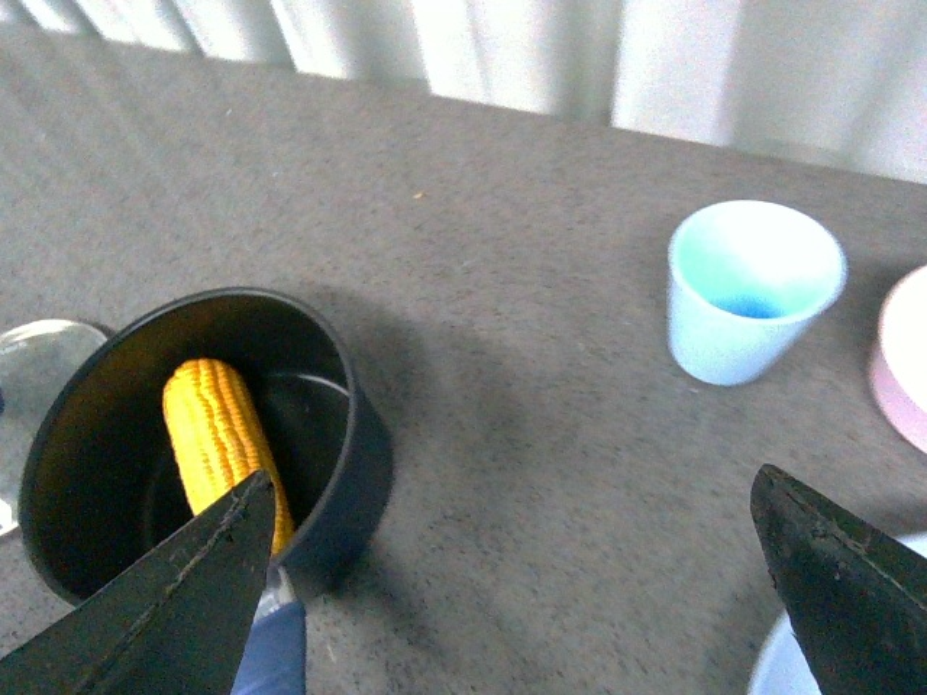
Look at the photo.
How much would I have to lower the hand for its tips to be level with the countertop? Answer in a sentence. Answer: I'd estimate 8.6 in.
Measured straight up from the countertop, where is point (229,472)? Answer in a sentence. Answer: Its height is 2.3 in.
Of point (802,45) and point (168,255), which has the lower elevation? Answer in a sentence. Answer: It's point (168,255).
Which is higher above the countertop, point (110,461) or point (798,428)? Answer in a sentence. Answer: Point (110,461) is higher.
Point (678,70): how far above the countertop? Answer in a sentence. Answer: It's 2.5 in up.
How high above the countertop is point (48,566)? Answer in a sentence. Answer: Its height is 3.0 in.
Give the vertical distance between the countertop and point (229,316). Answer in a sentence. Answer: Its height is 2.9 in.
